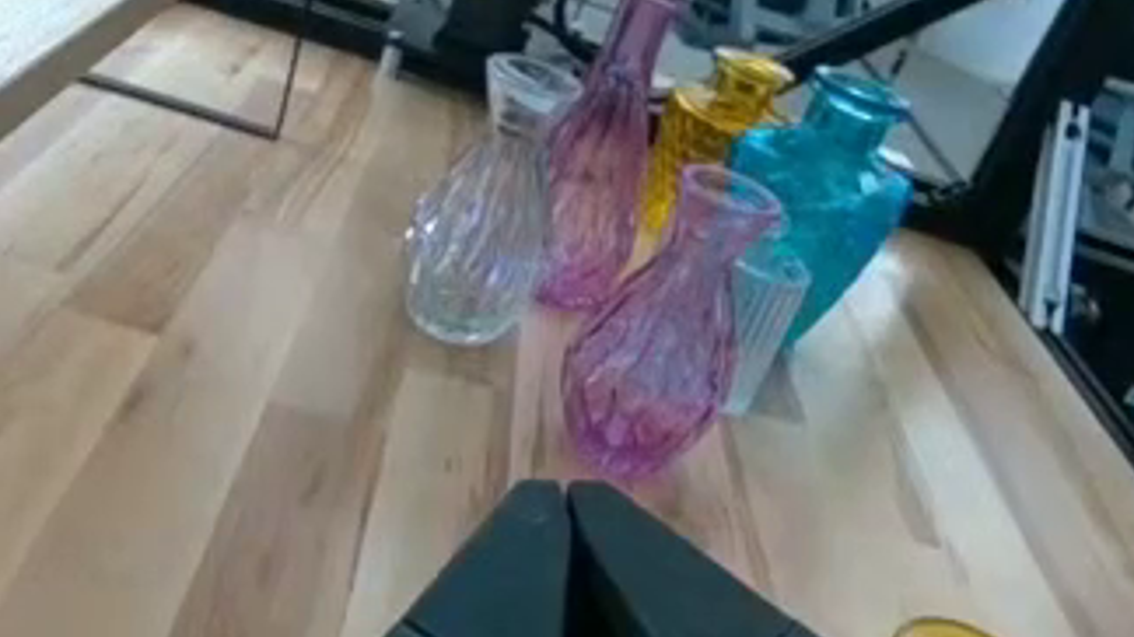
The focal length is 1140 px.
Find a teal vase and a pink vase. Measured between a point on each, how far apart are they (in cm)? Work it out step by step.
Teal vase: pixel (841, 190), depth ≈ 50.2 cm
Pink vase: pixel (649, 362), depth ≈ 39.8 cm
Difference in the image plane ≈ 12.6 cm
Depth difference = 50.2 − 39.8 = 10.4 cm
Total distance = √(difference in the image plane² + depth difference²) = √(12.6² + 10.4²) = 16.3 cm
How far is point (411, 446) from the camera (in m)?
0.398
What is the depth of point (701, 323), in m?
0.397
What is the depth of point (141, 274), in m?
0.440
